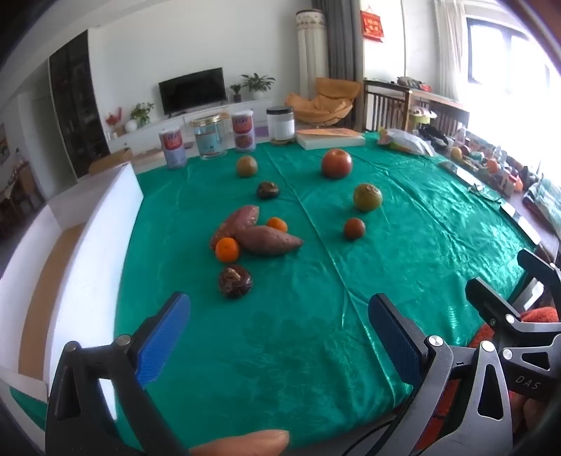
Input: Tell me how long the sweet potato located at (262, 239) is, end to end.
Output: ~0.086 m
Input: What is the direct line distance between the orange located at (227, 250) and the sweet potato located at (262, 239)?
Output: ~0.048 m
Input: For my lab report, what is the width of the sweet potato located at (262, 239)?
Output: ~0.037 m
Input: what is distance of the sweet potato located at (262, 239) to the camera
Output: ~0.271 m
